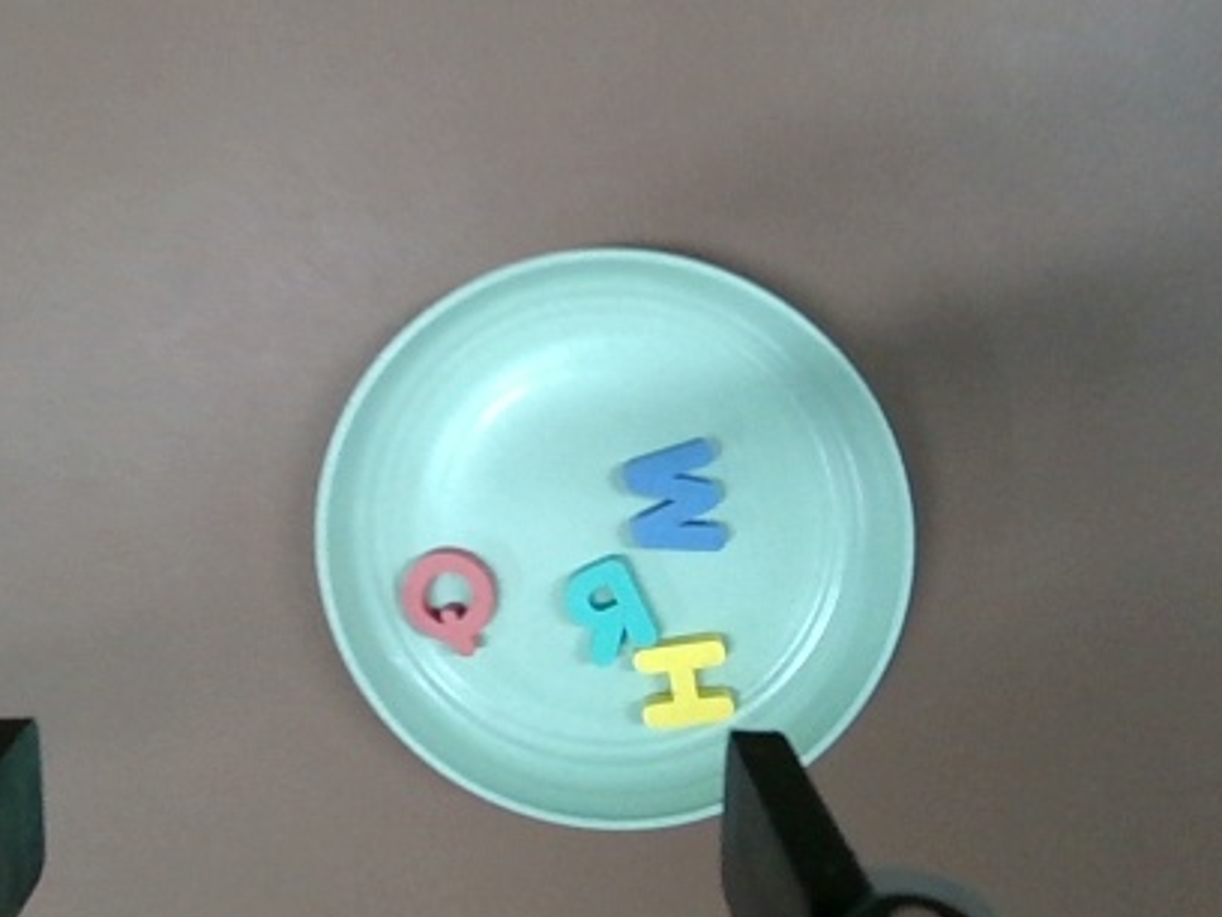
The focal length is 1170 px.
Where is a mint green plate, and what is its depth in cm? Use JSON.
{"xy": [486, 439], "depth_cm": 41.3}
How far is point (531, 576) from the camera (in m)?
0.417
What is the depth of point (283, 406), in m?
0.425
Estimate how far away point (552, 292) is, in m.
0.395
